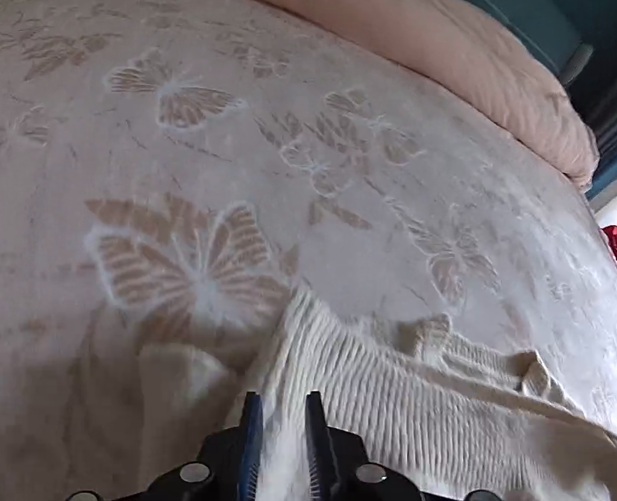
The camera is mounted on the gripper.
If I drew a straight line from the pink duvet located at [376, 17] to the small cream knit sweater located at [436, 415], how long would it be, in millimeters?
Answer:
Approximately 752 mm.
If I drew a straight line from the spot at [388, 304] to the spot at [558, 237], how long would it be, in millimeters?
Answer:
Approximately 605 mm.
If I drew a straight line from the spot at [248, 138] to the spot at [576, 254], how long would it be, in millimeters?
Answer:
Approximately 763 mm.
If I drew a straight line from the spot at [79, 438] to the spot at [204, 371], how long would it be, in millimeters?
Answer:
Approximately 66 mm.
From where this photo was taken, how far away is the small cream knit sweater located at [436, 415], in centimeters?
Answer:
The small cream knit sweater located at [436, 415] sits about 20.4 cm away.
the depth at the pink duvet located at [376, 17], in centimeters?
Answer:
65.7 cm, roughly.
